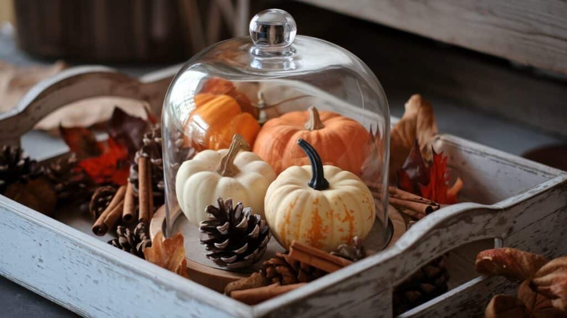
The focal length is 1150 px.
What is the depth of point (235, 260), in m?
0.875
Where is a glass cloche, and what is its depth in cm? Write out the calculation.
Pixel: (279, 137)
Edge pixels: (174, 78), (386, 196)
Span in the image = √((386 - 174)² + (196 - 78)²) = 243 px
Actual span ≈ 20.2 cm
Distance = focal length × actual span / span in the image = 1150 × 20.2 / 243 = 95.6 cm
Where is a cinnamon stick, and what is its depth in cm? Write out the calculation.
Pixel: (262, 293)
Edge pixels: (231, 296), (306, 283)
Span in the image = √((306 - 231)² + (296 - 283)²) = 76 px
Actual span ≈ 5.6 cm
Distance = focal length × actual span / span in the image = 1150 × 5.6 / 76 = 84.7 cm
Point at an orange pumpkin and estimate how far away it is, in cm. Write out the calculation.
Pixel: (316, 132)
Edge pixels: (256, 138), (369, 143)
Span in the image = √((369 - 256)² + (143 - 138)²) = 113 px
Actual span ≈ 9.5 cm
Distance = focal length × actual span / span in the image = 1150 × 9.5 / 113 = 96.7 cm
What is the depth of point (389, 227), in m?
0.957
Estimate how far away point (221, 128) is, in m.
0.966
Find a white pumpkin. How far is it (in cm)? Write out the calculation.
Pixel: (319, 204)
Edge pixels: (265, 199), (375, 211)
Span in the image = √((375 - 265)² + (211 - 199)²) = 111 px
Actual span ≈ 8.5 cm
Distance = focal length × actual span / span in the image = 1150 × 8.5 / 111 = 88.1 cm
